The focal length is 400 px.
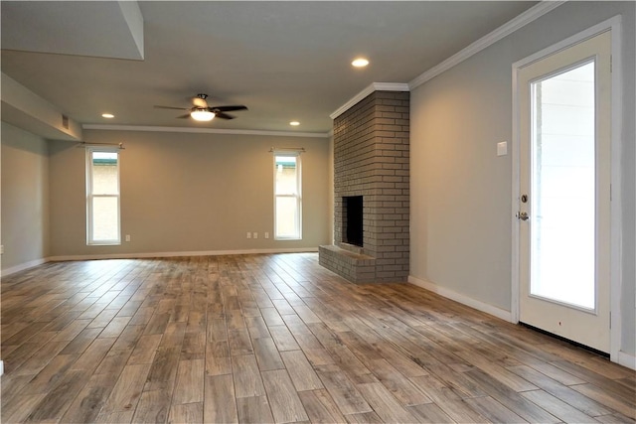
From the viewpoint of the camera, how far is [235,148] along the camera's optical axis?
8398 mm

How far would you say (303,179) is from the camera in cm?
876

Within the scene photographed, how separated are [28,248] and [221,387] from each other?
6.23 m

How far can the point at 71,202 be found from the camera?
7660 mm

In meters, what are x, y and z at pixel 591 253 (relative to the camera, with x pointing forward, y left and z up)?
(2.70, -1.84, -0.28)

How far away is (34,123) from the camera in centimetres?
591

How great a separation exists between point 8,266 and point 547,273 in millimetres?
7041

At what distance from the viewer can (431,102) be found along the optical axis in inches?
183

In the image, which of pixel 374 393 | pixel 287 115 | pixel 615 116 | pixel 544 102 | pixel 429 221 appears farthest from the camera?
pixel 287 115

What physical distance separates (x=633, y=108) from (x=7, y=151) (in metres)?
7.37

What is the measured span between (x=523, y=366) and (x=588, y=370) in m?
0.36

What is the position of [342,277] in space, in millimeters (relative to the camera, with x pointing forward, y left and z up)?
(5551, -336, -906)

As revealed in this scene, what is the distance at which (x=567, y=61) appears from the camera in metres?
2.83

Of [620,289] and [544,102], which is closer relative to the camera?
[620,289]

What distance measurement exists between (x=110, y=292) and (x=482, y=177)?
426 centimetres

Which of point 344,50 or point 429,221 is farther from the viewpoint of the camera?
point 429,221

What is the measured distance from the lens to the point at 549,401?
2012 millimetres

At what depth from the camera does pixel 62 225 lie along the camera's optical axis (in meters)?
7.62

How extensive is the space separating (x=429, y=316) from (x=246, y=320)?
5.34 ft

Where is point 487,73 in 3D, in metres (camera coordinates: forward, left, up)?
(3.73, -1.57, 1.28)

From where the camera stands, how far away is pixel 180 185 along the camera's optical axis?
8148 mm

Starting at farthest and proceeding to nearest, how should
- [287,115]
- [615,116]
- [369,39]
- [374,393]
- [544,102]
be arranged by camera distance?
[287,115], [369,39], [544,102], [615,116], [374,393]

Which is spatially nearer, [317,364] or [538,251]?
[317,364]
